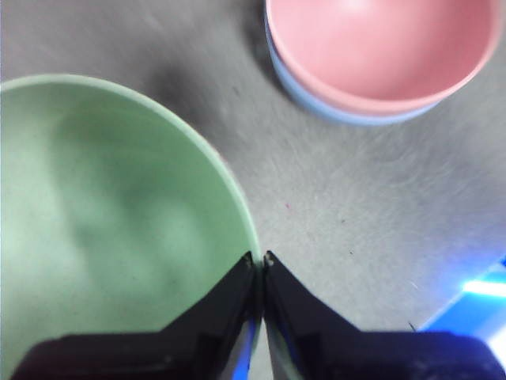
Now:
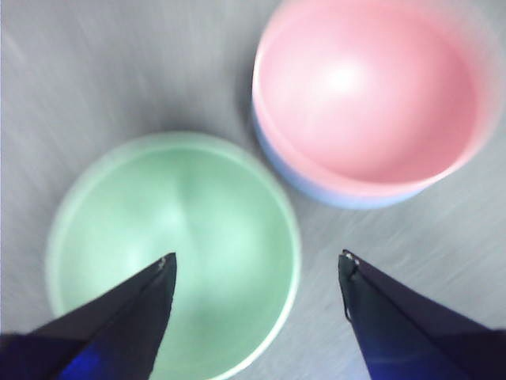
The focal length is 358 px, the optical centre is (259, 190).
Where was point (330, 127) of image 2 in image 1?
[342, 47]
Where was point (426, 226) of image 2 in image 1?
[438, 140]
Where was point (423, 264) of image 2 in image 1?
[434, 177]
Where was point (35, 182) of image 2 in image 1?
hidden
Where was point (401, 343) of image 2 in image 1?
on the gripper
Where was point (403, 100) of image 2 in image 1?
[416, 12]
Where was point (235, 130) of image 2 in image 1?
[245, 56]
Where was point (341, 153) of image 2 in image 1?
[353, 73]
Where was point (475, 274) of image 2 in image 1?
[485, 183]
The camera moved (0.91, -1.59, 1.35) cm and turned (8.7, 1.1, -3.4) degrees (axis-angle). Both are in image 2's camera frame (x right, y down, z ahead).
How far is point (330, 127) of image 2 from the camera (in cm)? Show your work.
In image 1: (342, 47)
Lens distortion: small
Without the rotation = (342, 47) rotated by (-8.7, -1.1, 3.4) degrees = (338, 112)
Parallax in y = 112 − 127 = -15 px
Pixels from centre = 112 − 190 = -78 px
Depth = (focal length × move down − pixels from centre × move ahead) / parallax = (358 × (-1.59) − (-78) × 1.35) / (-15) = (-569.22 − (-105.3)) / (-15) = -463.92 / (-15) = 30.9 cm
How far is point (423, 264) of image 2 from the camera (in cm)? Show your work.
In image 1: (434, 177)
Lens distortion: small
Without the rotation = (434, 177) rotated by (-8.7, -1.1, 3.4) degrees = (426, 242)
Parallax in y = 242 − 264 = -22 px
Pixels from centre = 242 − 190 = 52 px
Depth = (focal length × move down − pixels from centre × move ahead) / parallax = (358 × (-1.59) − 52 × 1.35) / (-22) = (-569.22 − 70.2) / (-22) = -639.42 / (-22) = 29.1 cm
